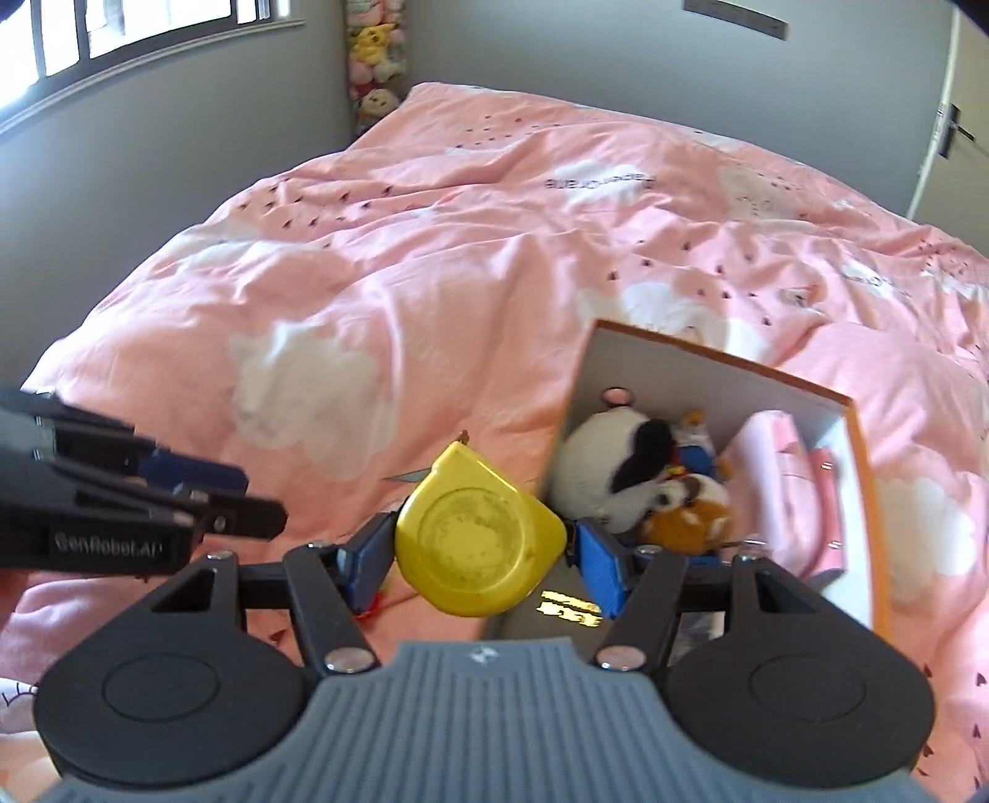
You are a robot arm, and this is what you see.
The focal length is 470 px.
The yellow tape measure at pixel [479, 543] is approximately 4.5 centimetres in width.
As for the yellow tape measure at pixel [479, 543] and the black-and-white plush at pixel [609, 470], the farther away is the black-and-white plush.
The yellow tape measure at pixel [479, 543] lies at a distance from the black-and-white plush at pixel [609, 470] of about 16.8 centimetres.
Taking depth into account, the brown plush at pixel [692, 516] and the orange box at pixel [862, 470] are 13.0 centimetres apart.
